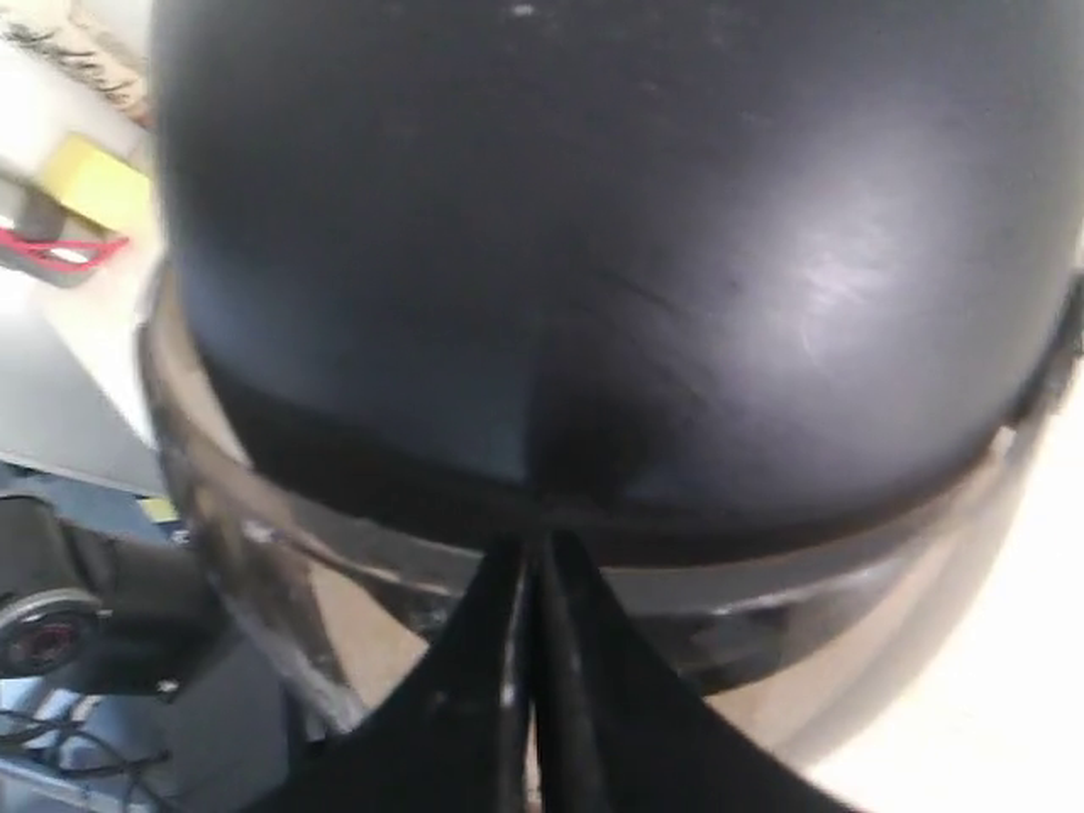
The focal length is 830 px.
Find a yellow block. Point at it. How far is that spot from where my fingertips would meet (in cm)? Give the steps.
Where the fingertips would meet: pixel (536, 593), depth ≈ 12.0 cm
Yellow block: pixel (92, 182), depth ≈ 69.2 cm
Forward = object depth - fingertip depth = 69.2 - 12.0 = 57.2 cm
Right of the fingertips ≈ -36.7 cm
Down from the fingertips ≈ -18.8 cm
Distance = √(forward² + right² + down²) = √(57.2² + (-36.7)² + (-18.8)²) = 70.5 cm
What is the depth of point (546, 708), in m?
0.096
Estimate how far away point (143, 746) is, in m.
0.545
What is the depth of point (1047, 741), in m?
0.371
